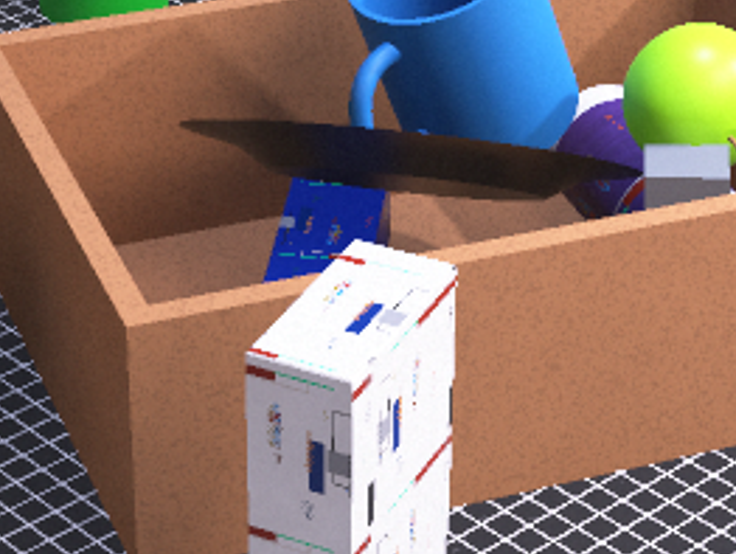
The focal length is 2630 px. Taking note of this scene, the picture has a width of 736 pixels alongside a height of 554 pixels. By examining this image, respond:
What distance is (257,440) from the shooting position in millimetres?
907

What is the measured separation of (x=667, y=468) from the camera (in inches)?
44.40

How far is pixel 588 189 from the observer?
125.2 centimetres

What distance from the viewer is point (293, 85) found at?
49.83 inches

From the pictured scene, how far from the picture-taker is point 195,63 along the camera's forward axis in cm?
124.0

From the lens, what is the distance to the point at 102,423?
1.072 metres

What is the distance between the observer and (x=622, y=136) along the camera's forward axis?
4.104ft

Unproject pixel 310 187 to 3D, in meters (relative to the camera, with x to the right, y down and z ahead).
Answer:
(-0.027, -0.043, 1.247)

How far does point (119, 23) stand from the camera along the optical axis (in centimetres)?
121.8

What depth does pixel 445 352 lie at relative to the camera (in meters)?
0.951

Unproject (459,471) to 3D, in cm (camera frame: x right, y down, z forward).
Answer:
(3.8, 8.0, 109.3)

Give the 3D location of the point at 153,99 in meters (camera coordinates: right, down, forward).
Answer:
(-0.101, -0.084, 1.241)
